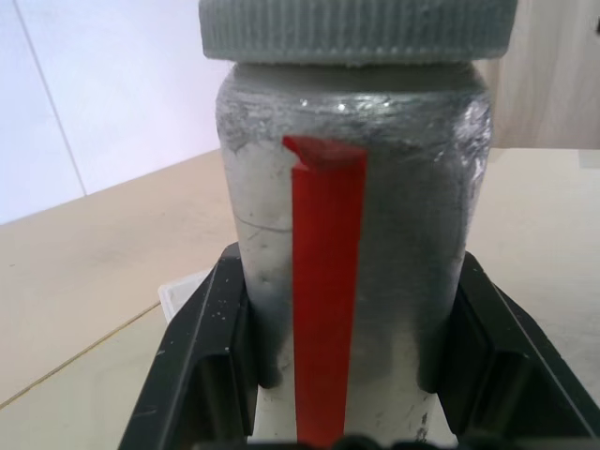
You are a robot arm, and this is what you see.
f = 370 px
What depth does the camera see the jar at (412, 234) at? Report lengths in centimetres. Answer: 5.7
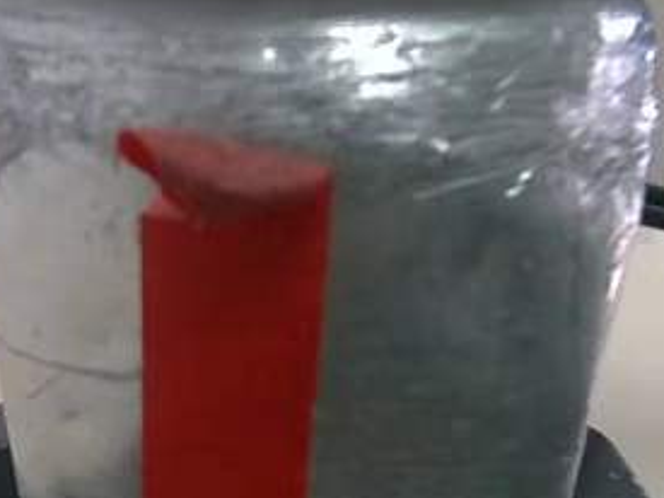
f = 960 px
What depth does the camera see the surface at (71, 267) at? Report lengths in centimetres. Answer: 5.8
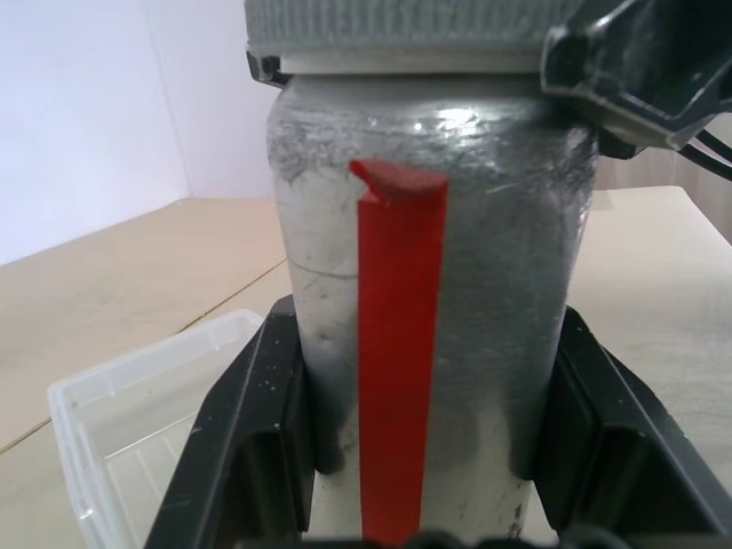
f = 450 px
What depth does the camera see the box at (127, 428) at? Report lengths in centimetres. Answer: 23.6
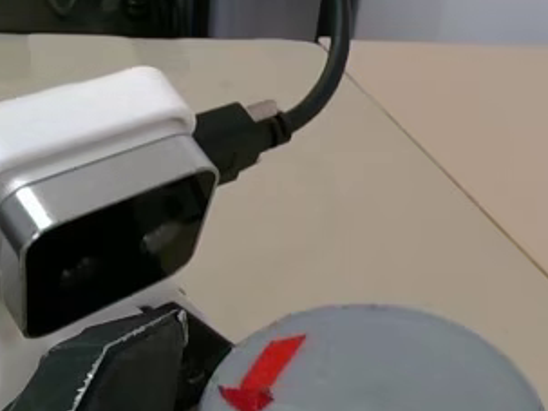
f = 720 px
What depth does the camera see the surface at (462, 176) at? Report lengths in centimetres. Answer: 53.8
